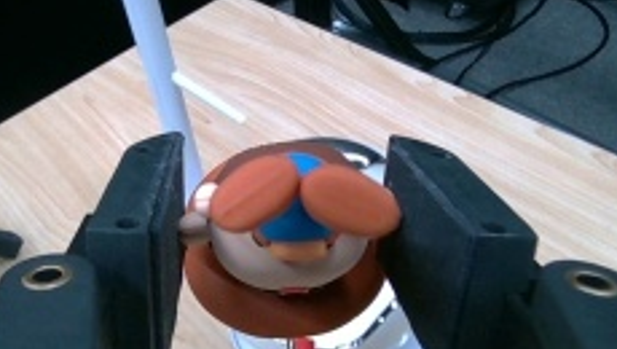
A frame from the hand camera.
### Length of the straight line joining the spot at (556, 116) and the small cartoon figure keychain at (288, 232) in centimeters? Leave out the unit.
147.0

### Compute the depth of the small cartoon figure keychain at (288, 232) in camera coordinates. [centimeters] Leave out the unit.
9.4

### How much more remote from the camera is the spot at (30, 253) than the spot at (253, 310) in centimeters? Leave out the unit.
33.6

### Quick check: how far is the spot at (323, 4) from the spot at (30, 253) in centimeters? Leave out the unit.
133.2

